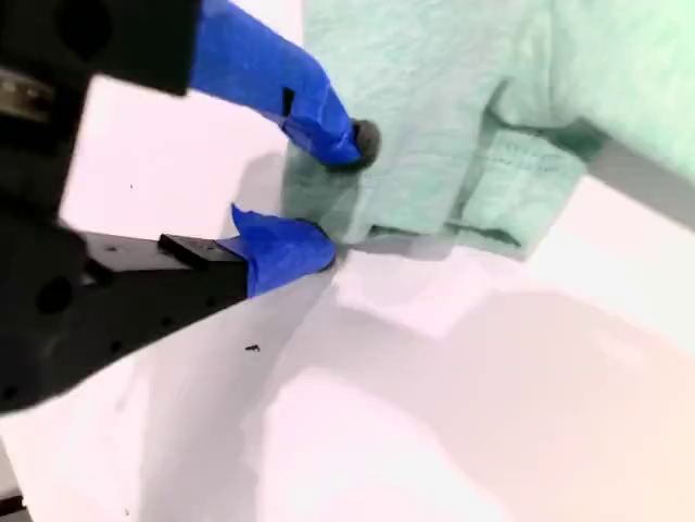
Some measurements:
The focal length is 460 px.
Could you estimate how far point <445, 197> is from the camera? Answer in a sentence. Point <445, 197> appears at a camera distance of 11.2 centimetres.
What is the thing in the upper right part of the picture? It is a piece of soft, rumpled fabric, possibly a garment.
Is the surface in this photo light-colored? Yes, it's mostly white.
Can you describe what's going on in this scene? A black gripper with blue-wrapped fingertips reaches in from the left toward the edge of a pale green cloth. The cloth lies on a bright white surface with soft shadows across it and a few small dark specks.
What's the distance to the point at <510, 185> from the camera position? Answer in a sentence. The photo places the point at <510, 185> at a depth of 10.9 centimetres.
